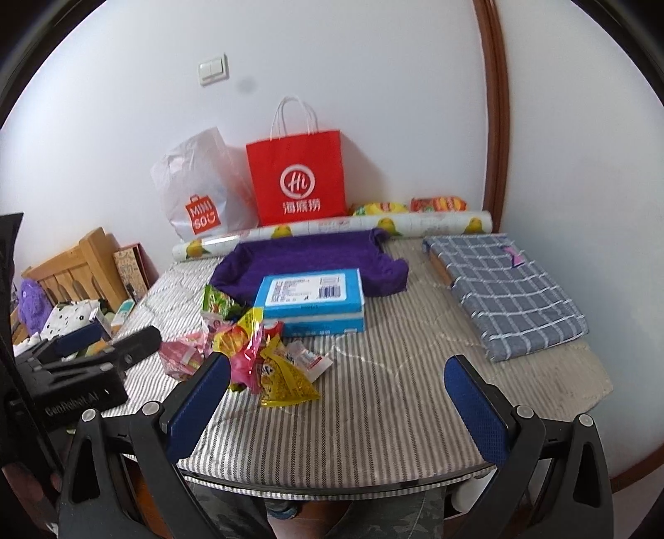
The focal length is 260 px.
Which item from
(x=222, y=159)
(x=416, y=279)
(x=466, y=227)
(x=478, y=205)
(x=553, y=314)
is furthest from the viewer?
(x=478, y=205)

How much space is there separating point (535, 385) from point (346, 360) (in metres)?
0.266

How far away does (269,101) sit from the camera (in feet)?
1.777

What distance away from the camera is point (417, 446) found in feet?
0.719

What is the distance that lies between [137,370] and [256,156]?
1.724 ft

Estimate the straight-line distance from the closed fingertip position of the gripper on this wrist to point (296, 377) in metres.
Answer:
0.156

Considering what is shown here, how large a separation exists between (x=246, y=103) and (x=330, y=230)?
43.5 cm

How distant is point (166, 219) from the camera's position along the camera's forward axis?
28.53 inches

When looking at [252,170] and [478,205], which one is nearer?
[252,170]

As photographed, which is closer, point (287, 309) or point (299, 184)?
point (287, 309)

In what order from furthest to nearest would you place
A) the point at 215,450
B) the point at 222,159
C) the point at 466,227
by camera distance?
the point at 466,227 > the point at 222,159 > the point at 215,450

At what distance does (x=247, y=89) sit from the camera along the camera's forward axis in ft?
1.685

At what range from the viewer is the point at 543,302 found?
340 mm

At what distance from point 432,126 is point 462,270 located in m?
0.461

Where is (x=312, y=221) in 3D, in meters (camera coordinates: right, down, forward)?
(-0.061, -0.147, 0.605)

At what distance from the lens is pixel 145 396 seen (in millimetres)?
275

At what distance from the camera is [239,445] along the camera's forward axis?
0.752 feet

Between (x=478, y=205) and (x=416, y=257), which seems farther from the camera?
(x=478, y=205)

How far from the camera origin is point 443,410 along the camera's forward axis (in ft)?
0.821

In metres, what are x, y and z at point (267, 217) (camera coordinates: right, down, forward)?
(-0.185, -0.171, 0.639)

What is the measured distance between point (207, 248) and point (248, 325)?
408 millimetres

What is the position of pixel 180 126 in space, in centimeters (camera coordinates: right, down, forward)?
(-46.9, -46.4, 54.7)

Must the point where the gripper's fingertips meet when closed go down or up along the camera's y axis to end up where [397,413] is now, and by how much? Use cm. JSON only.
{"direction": "down", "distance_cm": 11.2}

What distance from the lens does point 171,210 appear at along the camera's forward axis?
581 millimetres

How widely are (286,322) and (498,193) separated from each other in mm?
731

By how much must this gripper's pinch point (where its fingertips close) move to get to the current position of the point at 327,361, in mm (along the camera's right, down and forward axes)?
(-14, 63, 183)

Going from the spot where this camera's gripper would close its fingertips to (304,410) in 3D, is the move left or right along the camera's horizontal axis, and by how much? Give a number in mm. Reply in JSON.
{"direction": "left", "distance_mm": 40}
